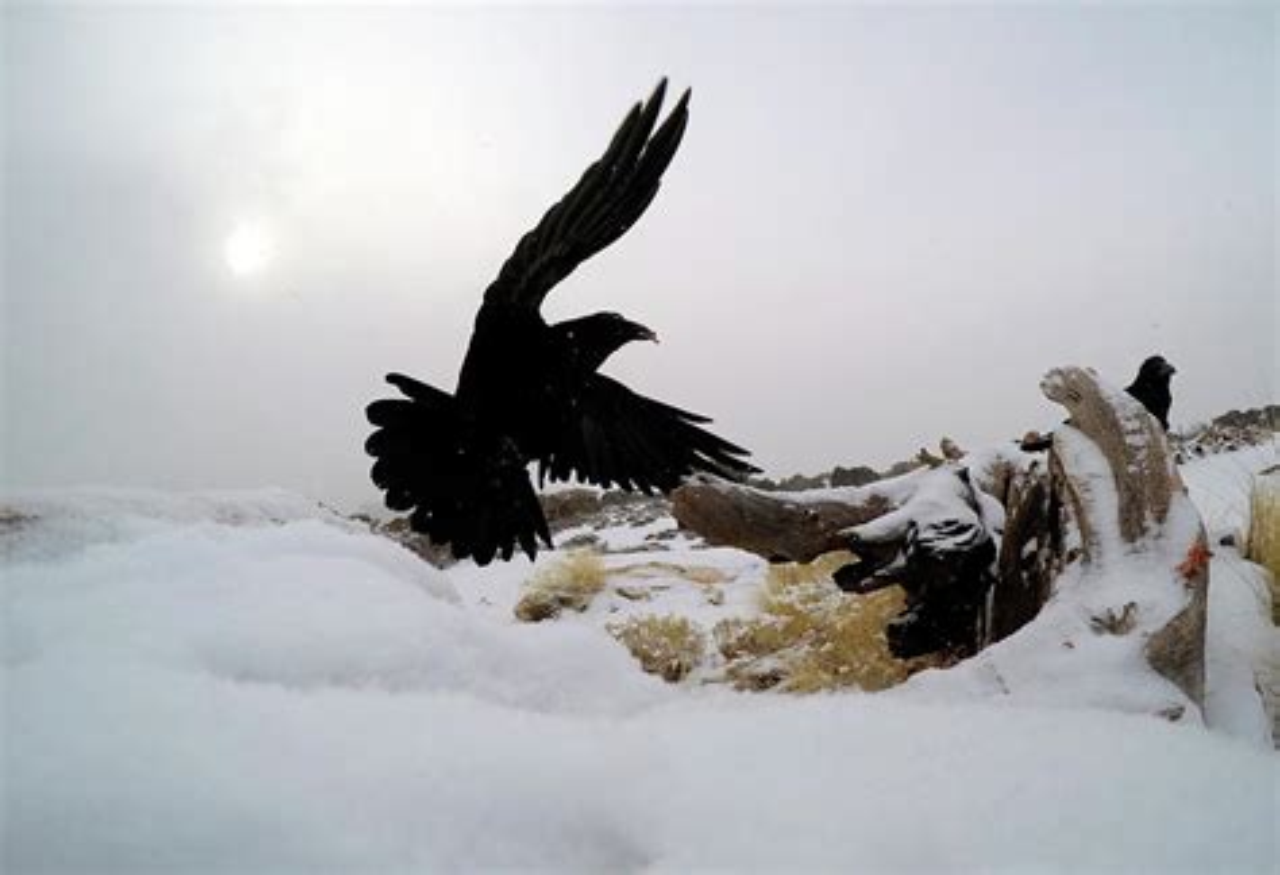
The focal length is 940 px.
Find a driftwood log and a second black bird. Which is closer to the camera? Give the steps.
Driftwood log: pixel (1035, 525), depth ≈ 226.9 cm
Second black bird: pixel (1154, 387), depth ≈ 273.3 cm
Comparison: 226.9 < 273.3
Closer to the camera: driftwood log
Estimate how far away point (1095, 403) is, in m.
2.117
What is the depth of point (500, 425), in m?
2.719
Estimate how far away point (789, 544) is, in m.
2.459
